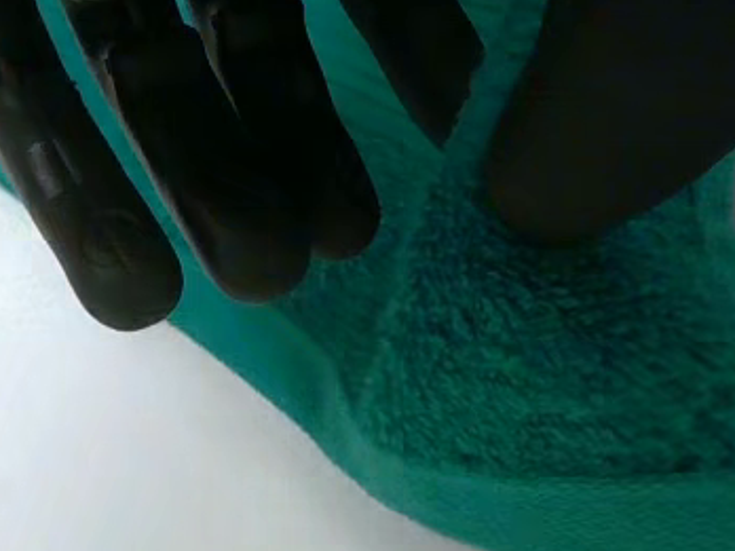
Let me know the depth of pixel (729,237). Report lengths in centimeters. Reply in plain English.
Roughly 15.3 centimetres from the viewpoint.
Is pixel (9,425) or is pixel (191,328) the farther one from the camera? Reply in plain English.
Pixel (9,425) is farther.
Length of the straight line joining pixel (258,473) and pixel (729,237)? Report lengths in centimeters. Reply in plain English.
~11.7 centimetres
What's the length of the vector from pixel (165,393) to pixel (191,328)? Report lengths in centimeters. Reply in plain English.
My estimate is 2.0 centimetres.
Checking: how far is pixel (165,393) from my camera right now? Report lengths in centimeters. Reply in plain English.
I'd say 21.8 centimetres.
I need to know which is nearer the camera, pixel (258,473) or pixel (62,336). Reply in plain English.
The nearer one is pixel (258,473).
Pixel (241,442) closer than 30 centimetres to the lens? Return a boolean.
true
